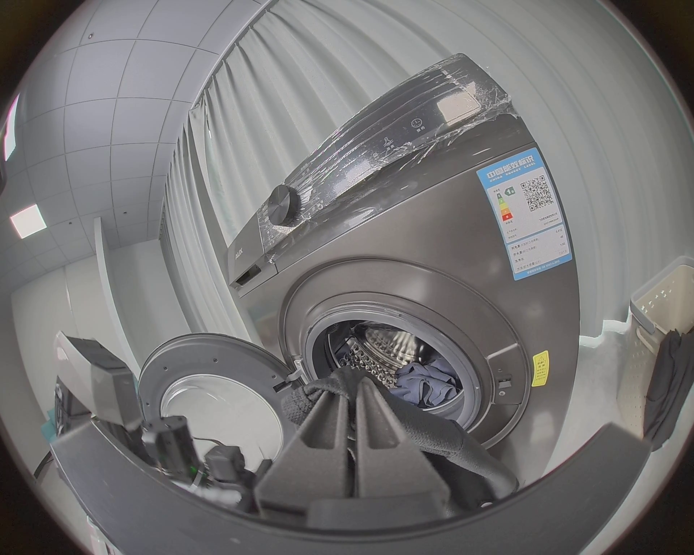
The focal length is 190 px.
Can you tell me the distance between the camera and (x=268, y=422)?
0.339 m

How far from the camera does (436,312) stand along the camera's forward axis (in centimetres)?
20.6

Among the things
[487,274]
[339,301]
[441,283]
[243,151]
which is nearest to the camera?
[487,274]

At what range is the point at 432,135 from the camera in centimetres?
13.5

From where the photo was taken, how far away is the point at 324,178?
21.0 centimetres

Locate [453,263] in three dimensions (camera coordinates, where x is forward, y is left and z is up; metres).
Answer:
(0.172, -0.106, 0.014)

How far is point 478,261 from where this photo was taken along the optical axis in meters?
0.158

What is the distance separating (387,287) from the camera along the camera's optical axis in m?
0.228

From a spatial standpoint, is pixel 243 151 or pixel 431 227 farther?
pixel 243 151

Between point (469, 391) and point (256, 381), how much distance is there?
0.381 metres

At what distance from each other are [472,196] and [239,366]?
0.455m

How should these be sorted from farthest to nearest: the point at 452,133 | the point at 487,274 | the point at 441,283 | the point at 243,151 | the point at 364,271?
the point at 243,151 → the point at 364,271 → the point at 441,283 → the point at 487,274 → the point at 452,133

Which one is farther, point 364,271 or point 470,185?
point 364,271

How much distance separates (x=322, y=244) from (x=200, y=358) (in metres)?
0.348

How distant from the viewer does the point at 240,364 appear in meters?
0.327

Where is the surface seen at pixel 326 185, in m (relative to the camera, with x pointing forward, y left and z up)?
(0.210, 0.025, 0.110)

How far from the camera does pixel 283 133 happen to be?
84.3 cm

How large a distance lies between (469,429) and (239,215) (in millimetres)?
1522

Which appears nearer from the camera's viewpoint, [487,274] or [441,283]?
[487,274]

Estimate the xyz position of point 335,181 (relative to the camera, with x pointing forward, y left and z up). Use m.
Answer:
(0.202, 0.013, 0.110)

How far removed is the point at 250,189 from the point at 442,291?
128.6 centimetres

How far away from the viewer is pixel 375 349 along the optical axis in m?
0.635

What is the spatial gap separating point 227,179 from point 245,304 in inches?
49.29
